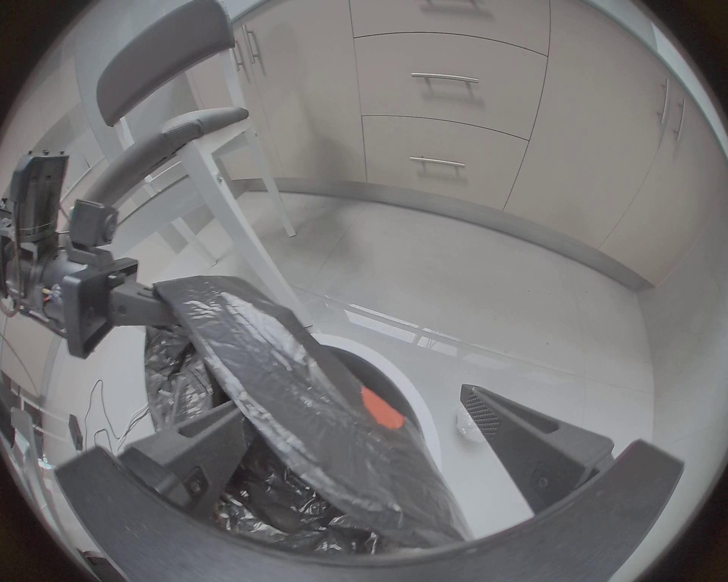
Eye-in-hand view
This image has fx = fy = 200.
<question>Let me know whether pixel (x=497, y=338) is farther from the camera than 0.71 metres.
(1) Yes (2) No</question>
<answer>(2) No</answer>
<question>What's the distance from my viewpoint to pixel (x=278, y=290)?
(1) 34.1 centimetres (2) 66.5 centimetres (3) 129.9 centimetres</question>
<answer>(1) 34.1 centimetres</answer>
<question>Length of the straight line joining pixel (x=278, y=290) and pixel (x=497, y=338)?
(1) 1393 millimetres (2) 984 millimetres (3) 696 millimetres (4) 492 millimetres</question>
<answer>(4) 492 millimetres</answer>
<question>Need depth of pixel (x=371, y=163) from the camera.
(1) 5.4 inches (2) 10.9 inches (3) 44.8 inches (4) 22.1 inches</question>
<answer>(4) 22.1 inches</answer>
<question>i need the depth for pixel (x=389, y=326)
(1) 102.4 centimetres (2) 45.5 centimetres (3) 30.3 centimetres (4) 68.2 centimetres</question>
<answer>(2) 45.5 centimetres</answer>
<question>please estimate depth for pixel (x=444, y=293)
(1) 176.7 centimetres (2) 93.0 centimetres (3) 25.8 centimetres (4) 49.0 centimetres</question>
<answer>(4) 49.0 centimetres</answer>
